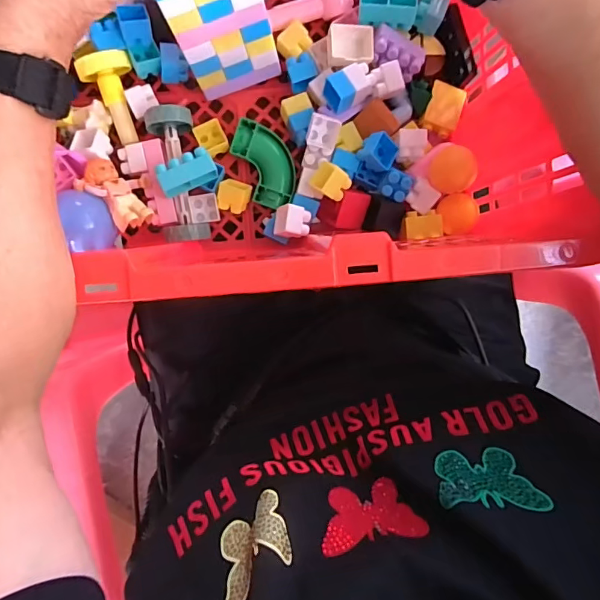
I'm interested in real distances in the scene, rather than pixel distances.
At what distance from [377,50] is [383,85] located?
3.2 centimetres

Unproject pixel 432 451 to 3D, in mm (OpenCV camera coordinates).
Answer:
(78, 89, 267)

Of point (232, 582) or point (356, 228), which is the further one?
point (356, 228)

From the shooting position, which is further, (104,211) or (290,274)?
(104,211)

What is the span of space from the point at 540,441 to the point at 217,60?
357mm

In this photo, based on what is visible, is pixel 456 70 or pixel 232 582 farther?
pixel 456 70

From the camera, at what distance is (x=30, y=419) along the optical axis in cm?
24.4

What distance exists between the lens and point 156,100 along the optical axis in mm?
395

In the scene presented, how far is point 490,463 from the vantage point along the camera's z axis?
255 millimetres

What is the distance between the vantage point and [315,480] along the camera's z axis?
10.69 inches

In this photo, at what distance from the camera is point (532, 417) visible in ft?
0.881

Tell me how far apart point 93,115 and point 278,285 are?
24.8 centimetres

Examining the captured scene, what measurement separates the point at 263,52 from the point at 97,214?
7.50 inches

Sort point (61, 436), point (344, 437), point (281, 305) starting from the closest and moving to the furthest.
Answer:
point (344, 437) → point (61, 436) → point (281, 305)

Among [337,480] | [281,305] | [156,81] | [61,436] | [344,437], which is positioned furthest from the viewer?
[281,305]

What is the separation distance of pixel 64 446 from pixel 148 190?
21.8 centimetres

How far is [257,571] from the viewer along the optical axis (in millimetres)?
218

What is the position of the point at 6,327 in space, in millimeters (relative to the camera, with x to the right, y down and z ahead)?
(-140, 13, 217)

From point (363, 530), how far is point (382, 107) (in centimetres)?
31.9

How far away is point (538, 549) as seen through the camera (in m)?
0.204

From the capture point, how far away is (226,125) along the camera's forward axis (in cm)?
41.3

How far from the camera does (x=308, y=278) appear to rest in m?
0.268

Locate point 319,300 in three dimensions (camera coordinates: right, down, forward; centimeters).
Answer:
(2.1, 0.0, 49.2)
